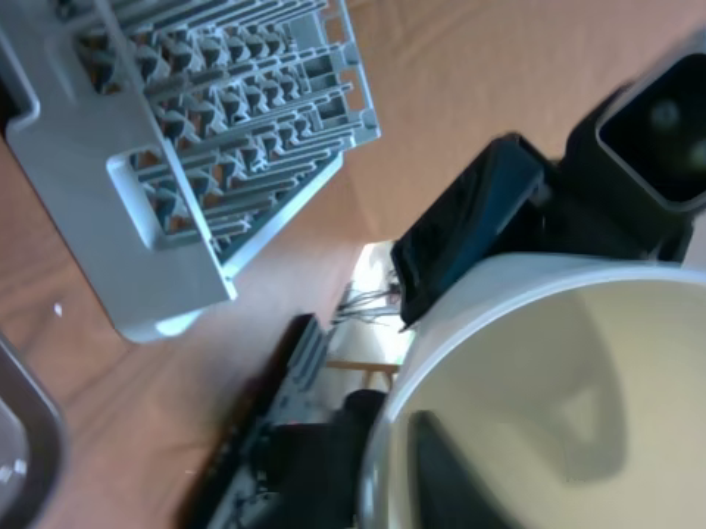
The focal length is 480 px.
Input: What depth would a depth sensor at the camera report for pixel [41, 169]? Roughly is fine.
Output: Approximately 0.30 metres
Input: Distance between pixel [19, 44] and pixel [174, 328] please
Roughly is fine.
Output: Approximately 0.20 metres
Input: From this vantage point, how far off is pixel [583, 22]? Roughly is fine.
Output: Approximately 0.68 metres
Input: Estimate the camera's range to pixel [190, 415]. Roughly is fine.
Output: Approximately 0.41 metres
